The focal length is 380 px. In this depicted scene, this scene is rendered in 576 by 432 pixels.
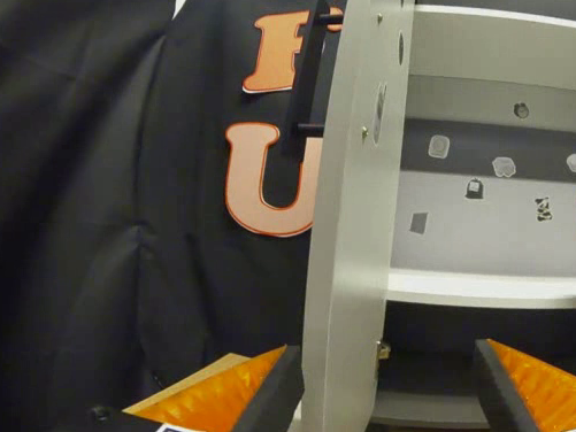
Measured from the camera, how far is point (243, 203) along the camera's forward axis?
1.097 metres

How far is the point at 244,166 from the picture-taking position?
1.088 metres

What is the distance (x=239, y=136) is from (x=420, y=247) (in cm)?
64.5

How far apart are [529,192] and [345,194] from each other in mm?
680

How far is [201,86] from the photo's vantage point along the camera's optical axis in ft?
3.742

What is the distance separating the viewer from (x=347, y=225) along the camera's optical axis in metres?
0.234

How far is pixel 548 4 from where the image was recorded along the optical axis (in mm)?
541

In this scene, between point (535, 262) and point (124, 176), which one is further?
point (124, 176)

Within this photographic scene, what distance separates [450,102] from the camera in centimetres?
74.4

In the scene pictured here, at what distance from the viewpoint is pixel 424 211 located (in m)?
0.778

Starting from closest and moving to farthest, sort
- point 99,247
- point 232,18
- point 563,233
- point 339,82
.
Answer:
point 339,82, point 563,233, point 99,247, point 232,18

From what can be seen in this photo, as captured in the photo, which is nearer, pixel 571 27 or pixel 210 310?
pixel 571 27

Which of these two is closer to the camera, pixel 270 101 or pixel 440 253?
pixel 440 253

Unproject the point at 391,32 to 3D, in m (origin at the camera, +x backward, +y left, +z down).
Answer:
(-0.310, -0.093, -0.205)

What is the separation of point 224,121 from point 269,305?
2.156 feet

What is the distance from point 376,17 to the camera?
244mm

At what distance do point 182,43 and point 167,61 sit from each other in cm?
10.4

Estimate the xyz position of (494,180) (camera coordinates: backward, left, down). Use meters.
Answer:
(-0.716, -0.453, -0.084)

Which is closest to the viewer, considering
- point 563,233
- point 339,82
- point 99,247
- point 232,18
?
point 339,82

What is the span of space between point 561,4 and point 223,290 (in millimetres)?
1309

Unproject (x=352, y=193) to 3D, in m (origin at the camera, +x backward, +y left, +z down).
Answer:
(-0.237, -0.042, -0.017)

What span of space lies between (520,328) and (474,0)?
874mm

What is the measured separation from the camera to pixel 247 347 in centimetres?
115.4
